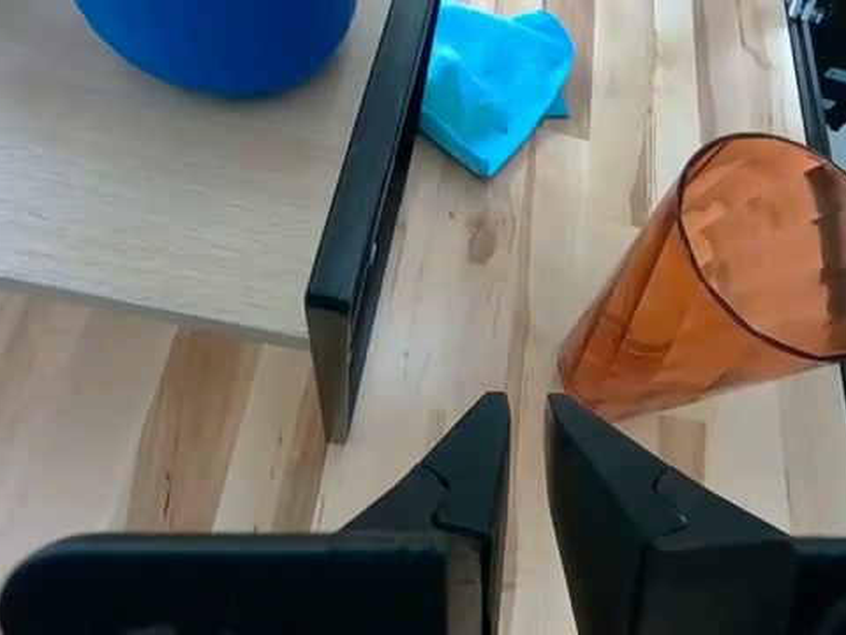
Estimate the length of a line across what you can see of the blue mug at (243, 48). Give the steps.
Actual span ≈ 6.4 cm
Edges: (113, 48), (337, 48)
Span in pixels = 337 - 113 = 224 px
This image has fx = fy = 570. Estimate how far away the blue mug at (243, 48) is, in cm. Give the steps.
Depth = focal length × actual span / span in pixels = 570 × 6.4 / 224 = 16.3 cm
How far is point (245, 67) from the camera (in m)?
0.167
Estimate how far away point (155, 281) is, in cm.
15.5
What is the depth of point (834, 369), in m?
0.377
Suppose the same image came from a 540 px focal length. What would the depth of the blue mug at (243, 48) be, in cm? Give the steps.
Depth = focal length × actual span / span in pixels = 540 × 6.4 / 224 = 15.4 cm
